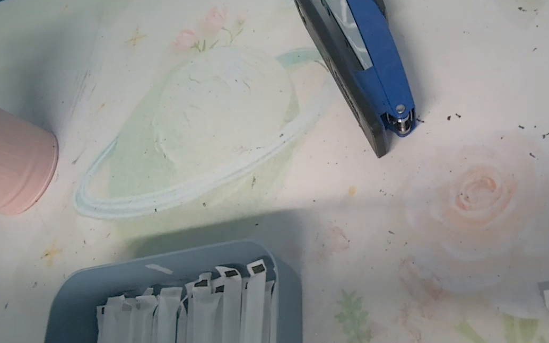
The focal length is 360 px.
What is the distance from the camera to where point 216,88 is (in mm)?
372

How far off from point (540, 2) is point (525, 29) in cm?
2.4

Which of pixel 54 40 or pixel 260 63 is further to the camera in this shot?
pixel 54 40

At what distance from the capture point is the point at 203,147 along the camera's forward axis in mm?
351

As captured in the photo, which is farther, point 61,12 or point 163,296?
point 61,12

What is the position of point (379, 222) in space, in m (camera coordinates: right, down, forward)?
(0.073, 0.033, 0.236)

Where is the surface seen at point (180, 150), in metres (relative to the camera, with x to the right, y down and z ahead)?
(-0.079, -0.015, 0.365)

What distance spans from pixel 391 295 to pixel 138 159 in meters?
0.275

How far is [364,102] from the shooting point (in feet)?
0.769

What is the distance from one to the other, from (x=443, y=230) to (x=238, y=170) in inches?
6.94

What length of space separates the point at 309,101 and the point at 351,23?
0.065 m

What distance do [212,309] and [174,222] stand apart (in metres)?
0.093

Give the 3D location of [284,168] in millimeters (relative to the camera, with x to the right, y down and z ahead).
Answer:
(11, -1, 296)

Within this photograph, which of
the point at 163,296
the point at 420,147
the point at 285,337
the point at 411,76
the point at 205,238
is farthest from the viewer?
the point at 205,238

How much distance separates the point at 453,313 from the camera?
0.624ft

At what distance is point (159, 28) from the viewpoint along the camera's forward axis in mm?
452

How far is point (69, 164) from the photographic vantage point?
1.440 ft

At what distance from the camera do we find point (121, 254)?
0.355 meters

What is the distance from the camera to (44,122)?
491 millimetres

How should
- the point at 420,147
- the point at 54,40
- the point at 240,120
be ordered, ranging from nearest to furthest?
the point at 420,147 < the point at 240,120 < the point at 54,40

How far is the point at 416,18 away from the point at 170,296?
27.6 cm

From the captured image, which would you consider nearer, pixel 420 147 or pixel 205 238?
pixel 420 147

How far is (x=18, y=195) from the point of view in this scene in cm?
43.1
